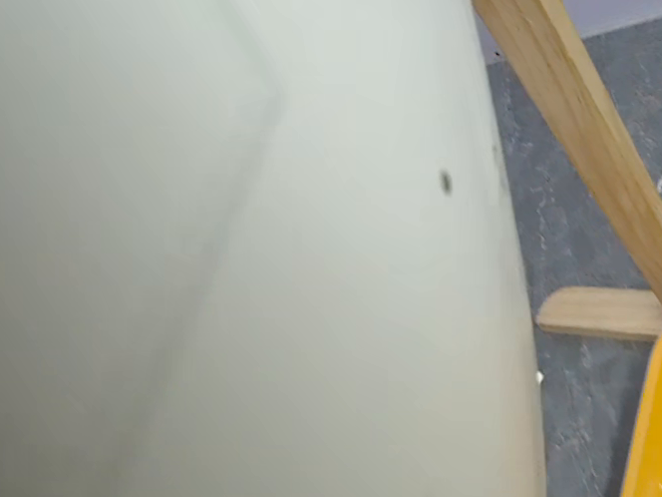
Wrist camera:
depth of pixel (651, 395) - 30.7cm
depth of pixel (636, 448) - 29.8cm
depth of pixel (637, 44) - 54.9cm
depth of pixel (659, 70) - 51.5cm
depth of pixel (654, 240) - 31.1cm
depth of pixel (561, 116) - 26.3cm
